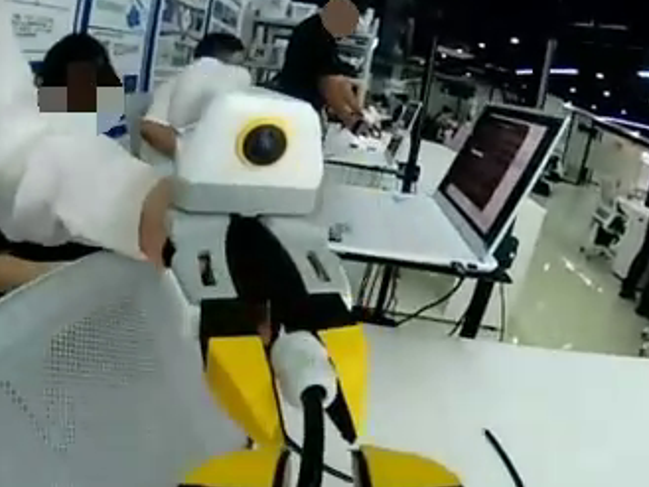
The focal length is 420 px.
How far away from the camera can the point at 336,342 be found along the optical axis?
16.8 cm

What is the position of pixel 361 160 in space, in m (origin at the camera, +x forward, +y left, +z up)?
(1.397, -0.127, 0.283)

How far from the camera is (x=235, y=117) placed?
0.625 feet

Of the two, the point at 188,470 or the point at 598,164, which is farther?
the point at 598,164

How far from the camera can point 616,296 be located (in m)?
2.966

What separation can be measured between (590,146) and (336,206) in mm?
5611

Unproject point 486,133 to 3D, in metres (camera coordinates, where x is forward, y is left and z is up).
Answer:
(0.734, -0.307, 0.214)

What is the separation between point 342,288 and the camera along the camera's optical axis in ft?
0.636

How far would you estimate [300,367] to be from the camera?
14.6 cm

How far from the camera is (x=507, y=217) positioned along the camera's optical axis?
1.794 ft

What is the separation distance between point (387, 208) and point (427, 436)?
0.430 m

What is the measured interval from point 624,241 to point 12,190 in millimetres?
4419

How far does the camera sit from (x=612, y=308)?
272.3cm

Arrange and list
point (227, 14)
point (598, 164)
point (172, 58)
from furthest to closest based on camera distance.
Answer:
point (598, 164) > point (227, 14) > point (172, 58)

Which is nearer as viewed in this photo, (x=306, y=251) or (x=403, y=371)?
(x=306, y=251)

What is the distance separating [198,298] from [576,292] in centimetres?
347.1

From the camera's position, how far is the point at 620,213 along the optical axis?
11.451 feet

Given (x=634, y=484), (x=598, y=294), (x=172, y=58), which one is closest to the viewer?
(x=634, y=484)

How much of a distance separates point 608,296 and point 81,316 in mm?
3790

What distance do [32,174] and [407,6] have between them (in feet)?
4.367

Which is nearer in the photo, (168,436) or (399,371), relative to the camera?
(168,436)

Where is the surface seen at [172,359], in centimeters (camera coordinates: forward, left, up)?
(31.5, 12.5, -9.4)

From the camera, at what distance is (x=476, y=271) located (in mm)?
565
